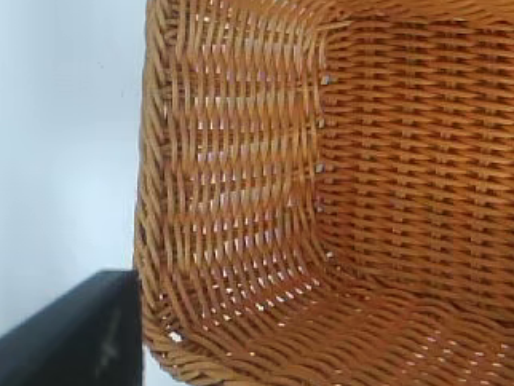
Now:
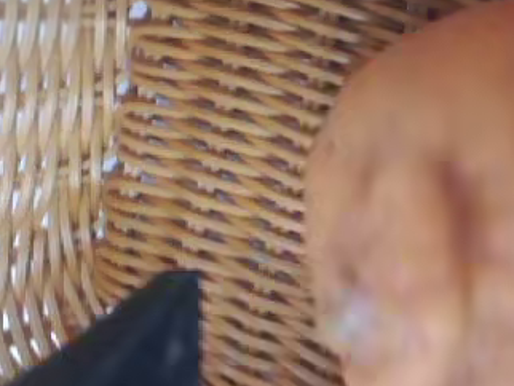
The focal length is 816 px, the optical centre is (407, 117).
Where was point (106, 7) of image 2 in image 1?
[307, 80]
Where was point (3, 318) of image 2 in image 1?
[273, 257]
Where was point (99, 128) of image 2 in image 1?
[311, 147]
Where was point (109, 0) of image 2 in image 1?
[308, 76]
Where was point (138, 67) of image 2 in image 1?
[325, 109]
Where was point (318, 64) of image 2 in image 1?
[409, 87]
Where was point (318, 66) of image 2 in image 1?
[409, 88]
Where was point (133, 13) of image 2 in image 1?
[322, 82]
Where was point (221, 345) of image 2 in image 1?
[382, 255]
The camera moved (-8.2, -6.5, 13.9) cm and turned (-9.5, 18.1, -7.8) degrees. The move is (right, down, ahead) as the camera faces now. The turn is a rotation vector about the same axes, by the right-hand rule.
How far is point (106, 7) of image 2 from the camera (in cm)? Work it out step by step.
In image 1: (307, 80)
Lens distortion: small
With the camera's turn undone = (307, 80) rotated by (9.5, -18.1, 7.8) degrees = (36, -103)
Parallax in y = -103 − 7 = -110 px
Pixels from centre = -103 − 117 = -220 px
Depth = (focal length × move down − pixels from centre × move ahead) / parallax = (816 × (-6.5) − (-220) × 13.9) / (-110) = (-5304 − (-3058)) / (-110) = -2246 / (-110) = 20.4 cm
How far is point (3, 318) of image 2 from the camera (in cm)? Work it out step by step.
In image 1: (273, 257)
Lens distortion: too large to triangulate
Depth by eye ≈ 21.1 cm
